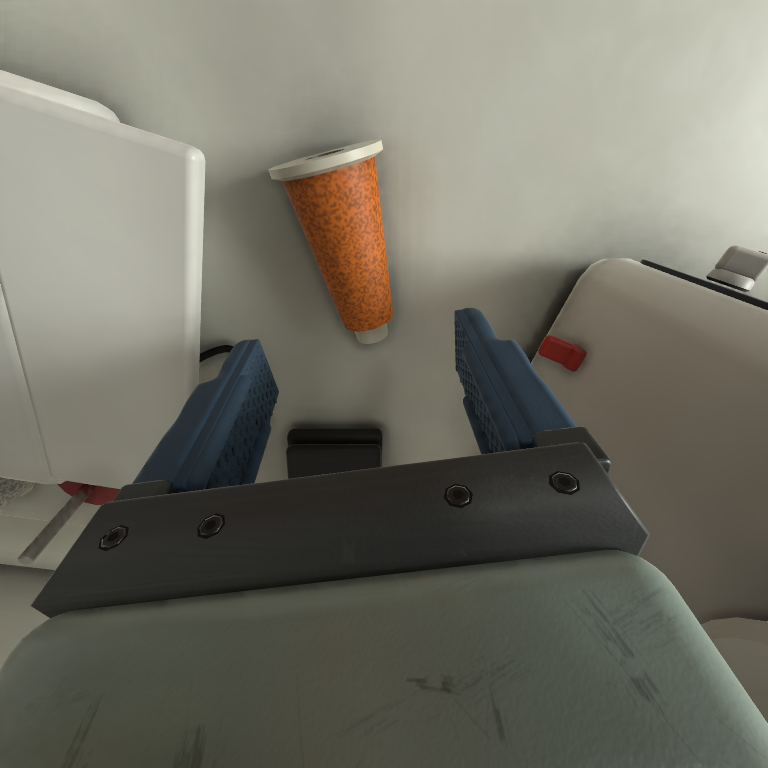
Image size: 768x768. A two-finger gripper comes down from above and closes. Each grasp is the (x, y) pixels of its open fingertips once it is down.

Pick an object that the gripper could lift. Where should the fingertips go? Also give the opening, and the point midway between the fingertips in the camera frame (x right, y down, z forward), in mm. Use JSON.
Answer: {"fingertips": [[301, 260], [403, 235]], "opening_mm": 65, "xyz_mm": [-20, -85, 222]}

